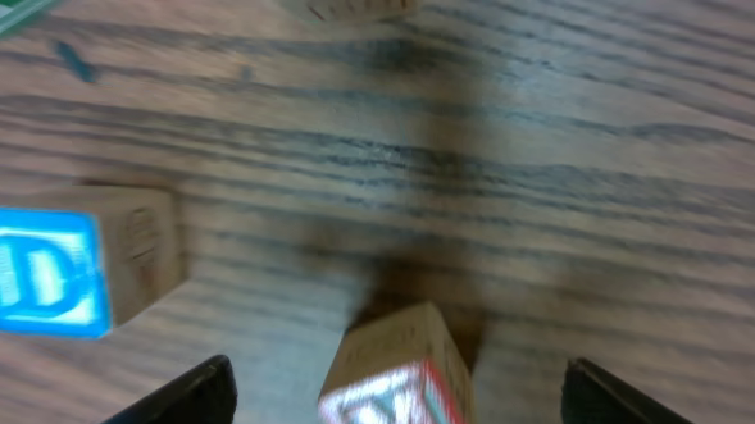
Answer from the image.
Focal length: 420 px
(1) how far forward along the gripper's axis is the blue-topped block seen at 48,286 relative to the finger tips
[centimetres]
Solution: 0.6 centimetres in the pointing direction.
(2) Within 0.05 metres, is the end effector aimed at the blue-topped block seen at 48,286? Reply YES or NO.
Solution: NO.
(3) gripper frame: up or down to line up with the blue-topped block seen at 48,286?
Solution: It's up.
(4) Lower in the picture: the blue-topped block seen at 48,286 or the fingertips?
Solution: In the picture, the fingertips appear lower than the blue-topped block seen at 48,286.
